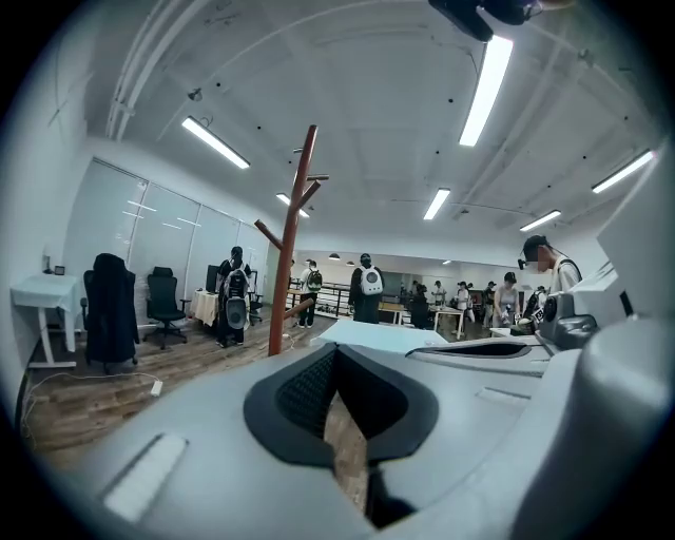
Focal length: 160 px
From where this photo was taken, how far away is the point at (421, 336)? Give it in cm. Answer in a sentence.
The point at (421, 336) has a depth from the camera of 151.7 centimetres.
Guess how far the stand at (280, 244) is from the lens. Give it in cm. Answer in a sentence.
The range from the camera to the stand at (280, 244) is 36.8 centimetres.
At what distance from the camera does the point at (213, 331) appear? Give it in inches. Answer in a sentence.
In camera coordinates, the point at (213, 331) has a depth of 91.4 inches.
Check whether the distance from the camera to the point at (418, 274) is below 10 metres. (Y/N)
Y
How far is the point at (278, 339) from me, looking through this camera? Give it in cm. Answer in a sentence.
Measured from the camera, the point at (278, 339) is 35.7 centimetres away.
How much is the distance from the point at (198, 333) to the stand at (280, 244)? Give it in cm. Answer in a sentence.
The estimated distance from the stand at (280, 244) to the point at (198, 333) is 306.1 centimetres.
